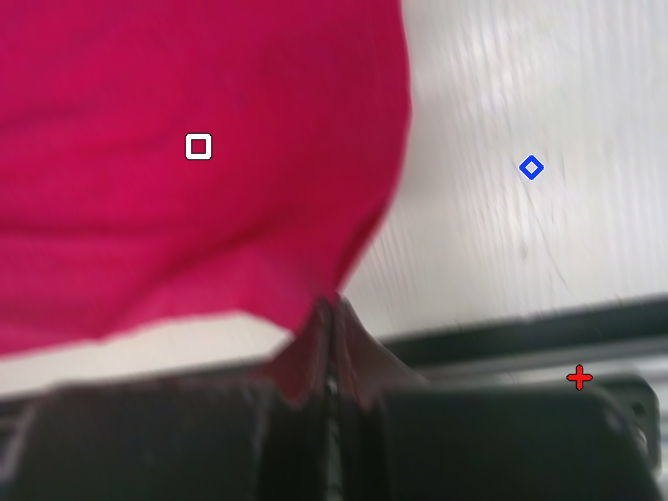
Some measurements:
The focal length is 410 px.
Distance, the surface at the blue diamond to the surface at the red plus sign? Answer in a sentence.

A string stretched from the surface at the blue diamond to the surface at the red plus sign would measure 130 mm.

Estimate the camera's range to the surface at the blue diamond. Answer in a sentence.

The distance from the camera to the surface at the blue diamond is 199 mm.

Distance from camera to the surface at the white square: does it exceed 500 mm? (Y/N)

N

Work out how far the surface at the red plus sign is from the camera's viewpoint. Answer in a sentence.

The surface at the red plus sign lies at roughly 237 mm from the camera.

